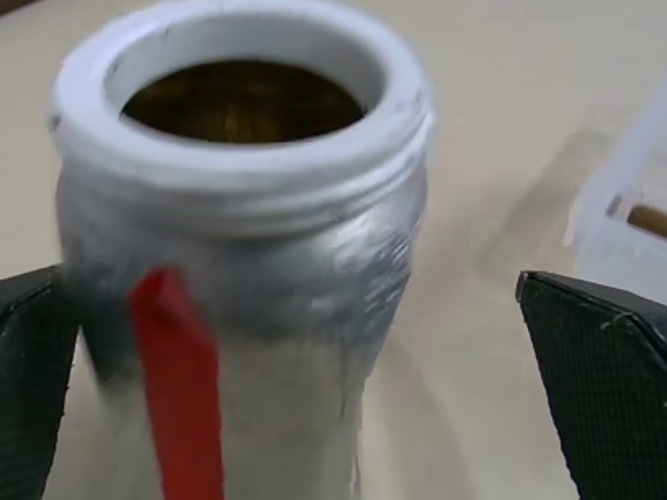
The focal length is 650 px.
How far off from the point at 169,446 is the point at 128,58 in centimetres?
4.8

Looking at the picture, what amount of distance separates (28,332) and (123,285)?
0.02 m

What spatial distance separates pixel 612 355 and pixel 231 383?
4.6cm

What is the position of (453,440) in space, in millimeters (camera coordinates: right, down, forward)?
(25, 40, 140)

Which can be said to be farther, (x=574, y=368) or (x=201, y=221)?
(x=574, y=368)

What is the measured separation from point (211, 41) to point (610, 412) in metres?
0.07

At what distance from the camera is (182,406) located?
2.89 inches

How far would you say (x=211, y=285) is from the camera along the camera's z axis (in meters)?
0.06

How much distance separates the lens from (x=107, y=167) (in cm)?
6.0

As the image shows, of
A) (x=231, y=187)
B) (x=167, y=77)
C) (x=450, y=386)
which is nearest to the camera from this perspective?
(x=231, y=187)

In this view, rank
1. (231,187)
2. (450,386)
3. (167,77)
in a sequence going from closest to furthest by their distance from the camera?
1. (231,187)
2. (167,77)
3. (450,386)

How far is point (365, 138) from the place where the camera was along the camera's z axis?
0.216 feet

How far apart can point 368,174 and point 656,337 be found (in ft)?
0.13

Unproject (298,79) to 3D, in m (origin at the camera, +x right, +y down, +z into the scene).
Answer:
(-0.005, -0.023, 0.088)

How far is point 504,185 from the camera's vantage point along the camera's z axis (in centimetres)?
20.4

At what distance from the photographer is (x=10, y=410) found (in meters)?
0.07

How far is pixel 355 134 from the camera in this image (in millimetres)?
66

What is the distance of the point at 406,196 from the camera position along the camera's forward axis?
0.07 m

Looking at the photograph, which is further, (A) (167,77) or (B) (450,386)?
(B) (450,386)

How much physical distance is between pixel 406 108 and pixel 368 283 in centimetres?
1.9

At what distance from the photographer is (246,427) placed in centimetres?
8.0

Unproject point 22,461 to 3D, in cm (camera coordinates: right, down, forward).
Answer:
(-3.5, 2.4, 7.0)

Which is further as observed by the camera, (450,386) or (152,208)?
(450,386)
